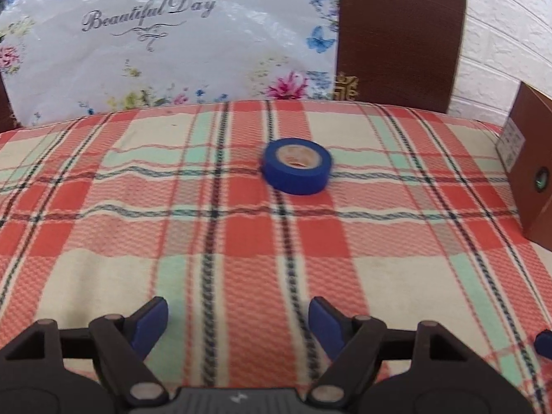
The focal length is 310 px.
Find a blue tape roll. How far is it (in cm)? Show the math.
Pixel: (293, 165)
Edge pixels: (262, 159), (329, 173)
Apparent size = sqrt((329 - 262)**2 + (173 - 159)**2) = 68 px
Physical size ~ 5.2 cm
Depth = focal length * physical size / apparent size = 310 * 5.2 / 68 = 23.7 cm
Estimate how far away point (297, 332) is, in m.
0.146
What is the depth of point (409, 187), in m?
0.234
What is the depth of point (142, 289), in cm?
16.6
